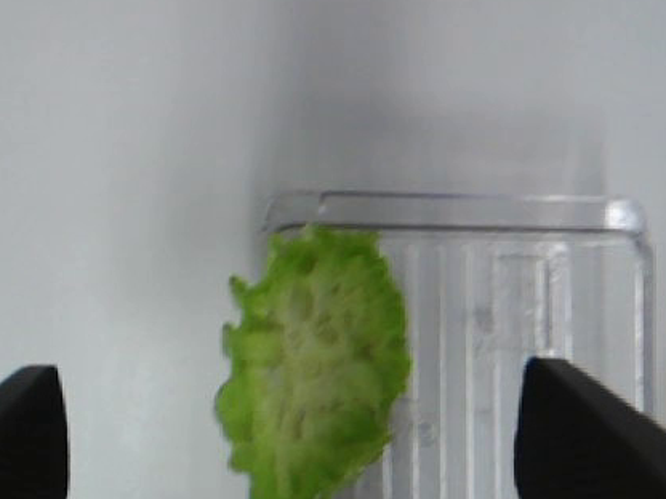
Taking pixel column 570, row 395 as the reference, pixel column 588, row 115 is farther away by 22.0 cm.
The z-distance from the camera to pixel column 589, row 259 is 32.8 cm.
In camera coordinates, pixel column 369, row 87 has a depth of 31.4 cm.
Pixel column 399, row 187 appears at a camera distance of 31.7 cm.
